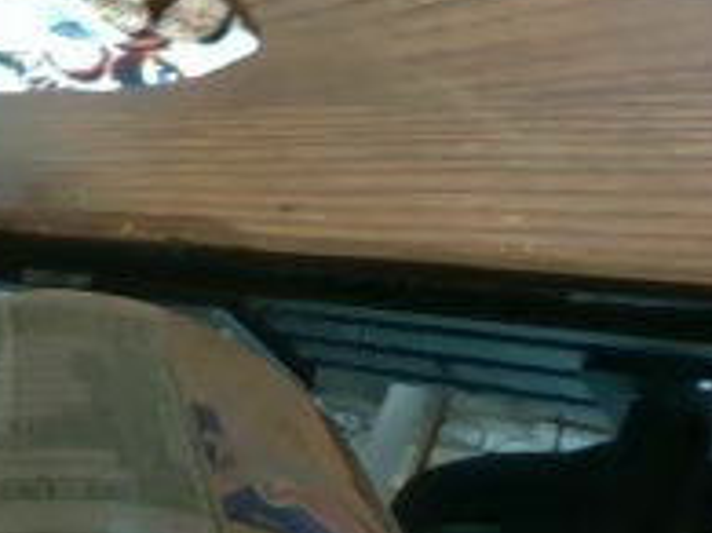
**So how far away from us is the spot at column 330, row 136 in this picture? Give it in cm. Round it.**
36

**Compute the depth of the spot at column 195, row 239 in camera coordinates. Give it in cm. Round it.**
46

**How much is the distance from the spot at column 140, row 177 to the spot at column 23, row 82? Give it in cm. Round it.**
10

